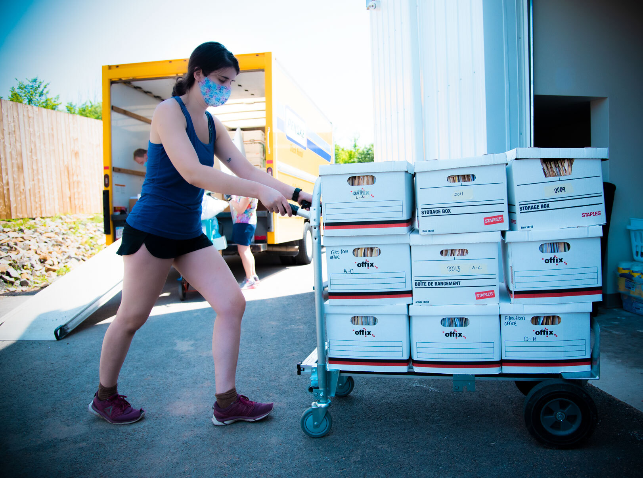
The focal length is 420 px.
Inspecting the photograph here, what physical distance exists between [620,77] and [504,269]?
355 cm

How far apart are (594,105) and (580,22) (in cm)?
88

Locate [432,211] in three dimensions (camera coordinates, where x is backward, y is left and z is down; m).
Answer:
(-2.08, -0.56, -0.14)

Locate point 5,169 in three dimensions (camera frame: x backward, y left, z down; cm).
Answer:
(-1038, 789, -174)

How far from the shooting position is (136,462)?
6.78 ft

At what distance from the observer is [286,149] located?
724 cm

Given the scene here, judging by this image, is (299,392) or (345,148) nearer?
(299,392)

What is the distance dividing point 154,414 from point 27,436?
664 millimetres

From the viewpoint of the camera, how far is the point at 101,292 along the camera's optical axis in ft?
15.3

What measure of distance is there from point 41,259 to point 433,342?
28.0ft

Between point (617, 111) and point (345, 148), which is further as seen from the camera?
point (345, 148)

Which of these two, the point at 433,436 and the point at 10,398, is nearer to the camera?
the point at 433,436

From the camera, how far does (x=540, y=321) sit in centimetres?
207

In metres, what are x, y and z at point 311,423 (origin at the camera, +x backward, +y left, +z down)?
(-2.20, 0.05, 0.98)

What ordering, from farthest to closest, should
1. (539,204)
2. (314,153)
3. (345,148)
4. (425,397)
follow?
(345,148) → (314,153) → (425,397) → (539,204)

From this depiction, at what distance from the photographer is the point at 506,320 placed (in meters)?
2.08

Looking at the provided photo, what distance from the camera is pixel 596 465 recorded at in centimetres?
186

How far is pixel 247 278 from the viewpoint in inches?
253

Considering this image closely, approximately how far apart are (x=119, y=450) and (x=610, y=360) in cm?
328

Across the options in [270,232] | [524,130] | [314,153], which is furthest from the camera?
[314,153]

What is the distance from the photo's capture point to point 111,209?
652 centimetres

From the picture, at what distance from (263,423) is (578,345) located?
1725 millimetres

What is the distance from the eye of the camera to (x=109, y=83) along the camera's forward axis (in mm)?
6516
